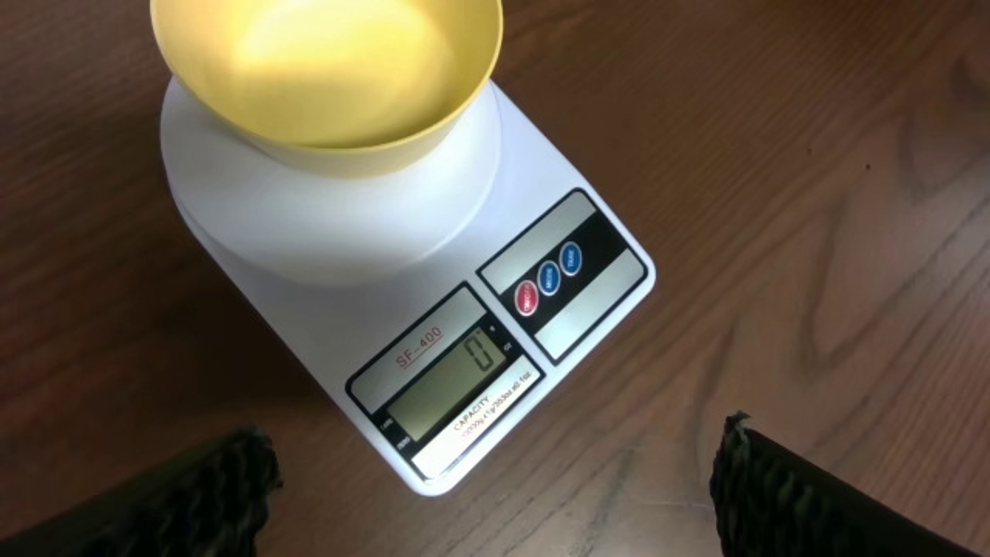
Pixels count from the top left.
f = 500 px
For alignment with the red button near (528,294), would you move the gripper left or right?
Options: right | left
right
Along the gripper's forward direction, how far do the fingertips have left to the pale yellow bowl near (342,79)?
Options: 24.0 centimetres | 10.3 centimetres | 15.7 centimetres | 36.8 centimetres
15.7 centimetres
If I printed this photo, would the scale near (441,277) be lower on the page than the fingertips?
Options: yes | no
no
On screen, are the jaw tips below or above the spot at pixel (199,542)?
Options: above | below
above
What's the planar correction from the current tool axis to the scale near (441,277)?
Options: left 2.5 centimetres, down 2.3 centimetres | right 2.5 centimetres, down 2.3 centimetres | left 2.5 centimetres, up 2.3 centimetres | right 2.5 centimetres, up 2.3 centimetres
left 2.5 centimetres, down 2.3 centimetres
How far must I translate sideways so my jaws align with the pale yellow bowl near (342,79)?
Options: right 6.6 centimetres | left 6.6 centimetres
left 6.6 centimetres
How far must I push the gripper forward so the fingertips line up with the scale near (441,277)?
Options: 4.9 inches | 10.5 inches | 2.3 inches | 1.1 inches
4.9 inches
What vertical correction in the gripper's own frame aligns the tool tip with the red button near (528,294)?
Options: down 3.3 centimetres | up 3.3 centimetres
down 3.3 centimetres
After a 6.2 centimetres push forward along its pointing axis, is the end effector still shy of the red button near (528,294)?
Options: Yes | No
Yes
